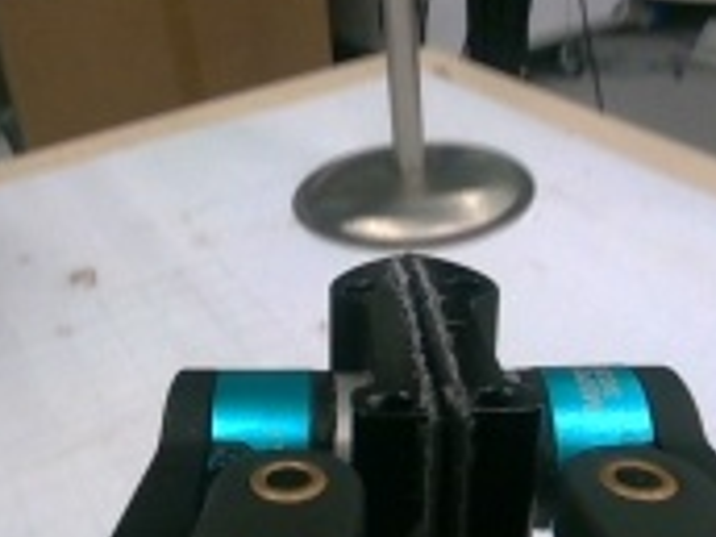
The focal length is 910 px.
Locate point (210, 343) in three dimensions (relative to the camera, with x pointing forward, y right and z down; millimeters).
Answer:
(444, -73, 37)

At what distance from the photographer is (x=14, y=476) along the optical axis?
0.370 m

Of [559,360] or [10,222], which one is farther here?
[10,222]

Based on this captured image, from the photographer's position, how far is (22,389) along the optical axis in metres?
0.425

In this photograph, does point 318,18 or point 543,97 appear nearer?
point 543,97

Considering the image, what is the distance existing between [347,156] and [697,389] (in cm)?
30.4

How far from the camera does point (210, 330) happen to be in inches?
17.86

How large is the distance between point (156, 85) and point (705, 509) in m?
2.042

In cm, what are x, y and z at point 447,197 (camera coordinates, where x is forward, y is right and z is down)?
(54.4, 5.2, -4.2)

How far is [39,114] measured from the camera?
6.323ft

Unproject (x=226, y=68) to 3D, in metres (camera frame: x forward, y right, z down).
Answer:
(2.058, -0.300, -0.452)

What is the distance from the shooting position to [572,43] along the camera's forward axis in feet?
8.553

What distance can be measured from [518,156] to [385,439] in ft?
1.806

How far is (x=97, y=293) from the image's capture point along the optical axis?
0.497m

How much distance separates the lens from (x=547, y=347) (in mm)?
417

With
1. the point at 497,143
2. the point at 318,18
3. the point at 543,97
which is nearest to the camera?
the point at 497,143

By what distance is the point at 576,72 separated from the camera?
259.3 cm

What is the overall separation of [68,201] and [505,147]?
0.975 feet

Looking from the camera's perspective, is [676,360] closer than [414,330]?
No

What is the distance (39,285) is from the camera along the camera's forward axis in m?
0.513

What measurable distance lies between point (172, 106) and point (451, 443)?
205.3 cm

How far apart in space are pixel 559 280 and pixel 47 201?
1.150ft

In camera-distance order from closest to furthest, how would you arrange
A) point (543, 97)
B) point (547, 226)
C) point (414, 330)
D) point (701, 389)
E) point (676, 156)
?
point (414, 330) < point (701, 389) < point (547, 226) < point (676, 156) < point (543, 97)
